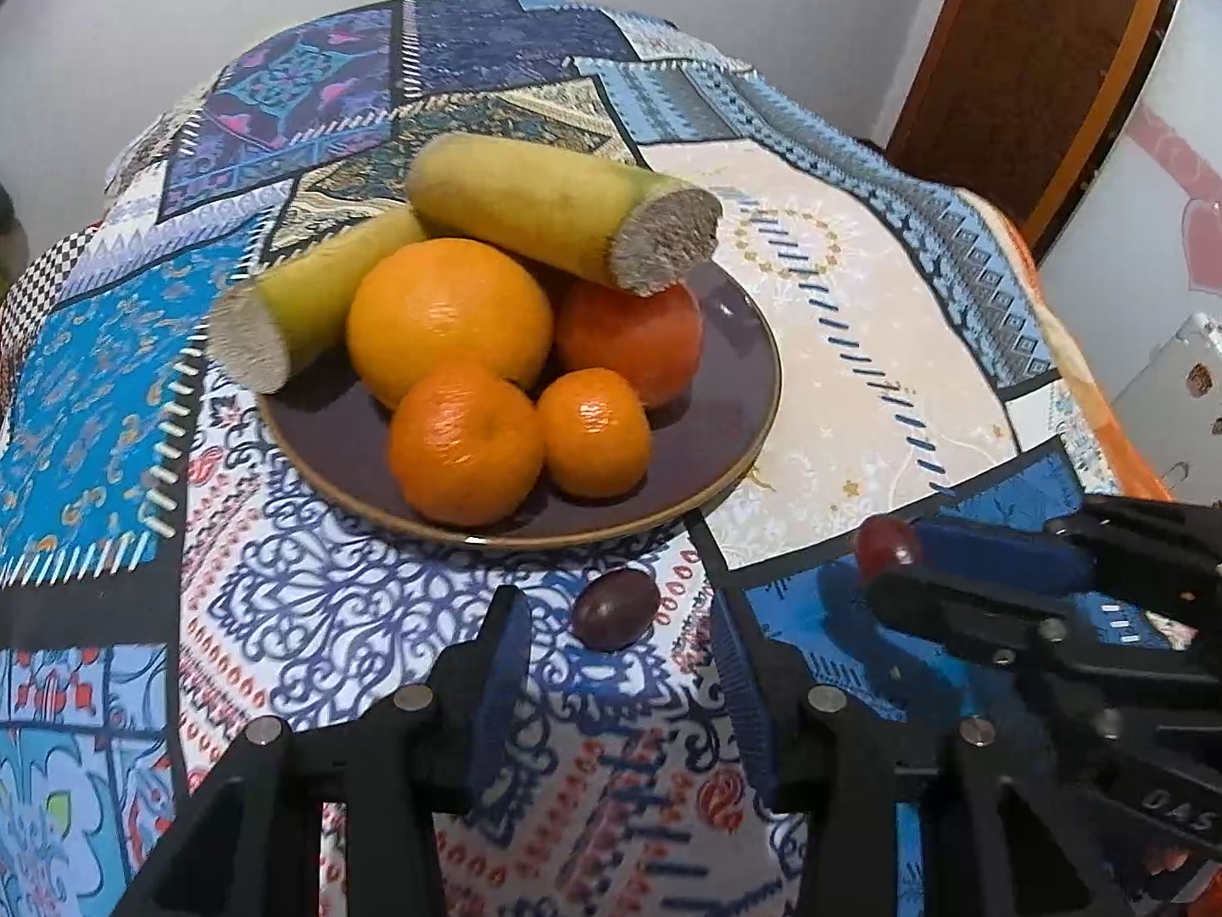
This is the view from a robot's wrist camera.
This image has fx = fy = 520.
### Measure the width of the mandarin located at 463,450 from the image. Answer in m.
Best guess: 0.037 m.

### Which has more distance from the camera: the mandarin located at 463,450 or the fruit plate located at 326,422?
Looks like the fruit plate.

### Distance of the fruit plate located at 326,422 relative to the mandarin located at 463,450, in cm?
About 6.5 cm, straight-line.

